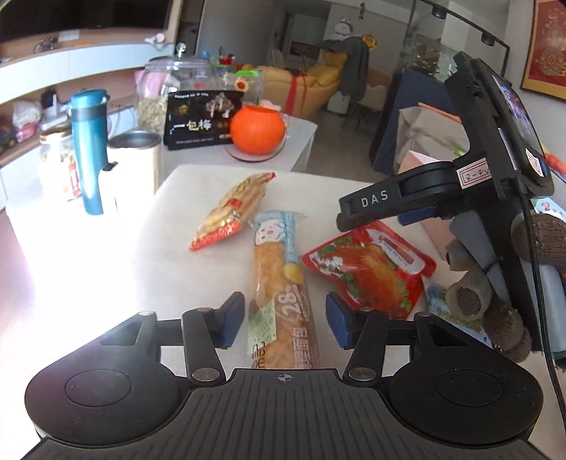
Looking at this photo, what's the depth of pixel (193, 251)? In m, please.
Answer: ~0.215 m
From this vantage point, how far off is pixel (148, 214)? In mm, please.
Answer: ~250 mm
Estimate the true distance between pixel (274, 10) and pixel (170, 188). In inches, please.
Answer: ~219.8 in
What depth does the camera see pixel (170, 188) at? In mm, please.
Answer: ~291 mm
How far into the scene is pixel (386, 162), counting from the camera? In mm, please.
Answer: ~2026 mm
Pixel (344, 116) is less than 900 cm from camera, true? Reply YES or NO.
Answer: YES
